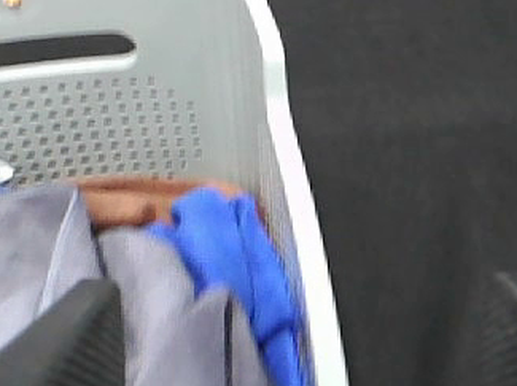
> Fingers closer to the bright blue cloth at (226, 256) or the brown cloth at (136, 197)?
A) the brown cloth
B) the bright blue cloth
B
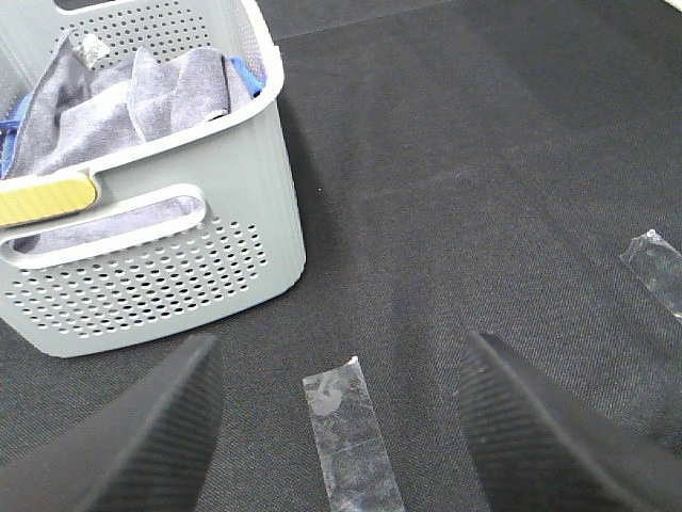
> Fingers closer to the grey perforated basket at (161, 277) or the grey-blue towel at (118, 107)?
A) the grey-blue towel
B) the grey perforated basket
B
